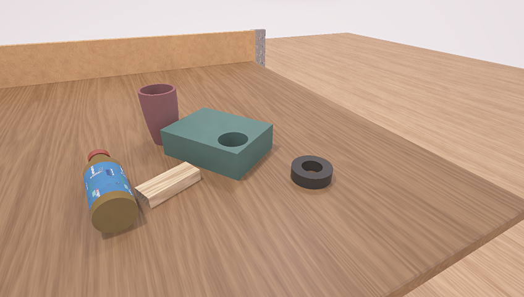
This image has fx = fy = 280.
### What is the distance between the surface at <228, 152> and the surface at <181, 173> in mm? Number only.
74

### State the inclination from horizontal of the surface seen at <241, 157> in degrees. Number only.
90

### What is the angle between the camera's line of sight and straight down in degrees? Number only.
59

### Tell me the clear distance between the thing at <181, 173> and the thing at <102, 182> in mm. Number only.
6

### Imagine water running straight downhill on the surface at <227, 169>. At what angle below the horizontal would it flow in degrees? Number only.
90

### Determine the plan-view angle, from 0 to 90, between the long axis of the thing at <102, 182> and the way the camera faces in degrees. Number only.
34

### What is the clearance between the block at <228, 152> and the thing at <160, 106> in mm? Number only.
7

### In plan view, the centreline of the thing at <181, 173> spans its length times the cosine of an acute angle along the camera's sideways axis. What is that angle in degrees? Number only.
51

